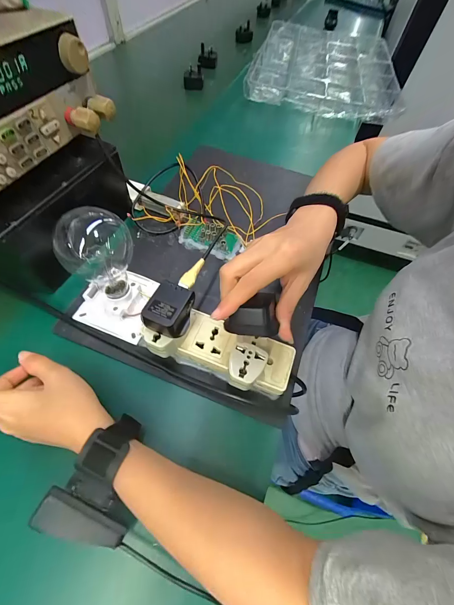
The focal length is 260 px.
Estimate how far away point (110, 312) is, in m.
0.308
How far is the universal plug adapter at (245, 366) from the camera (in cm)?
26.1
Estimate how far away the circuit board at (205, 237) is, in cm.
39.5
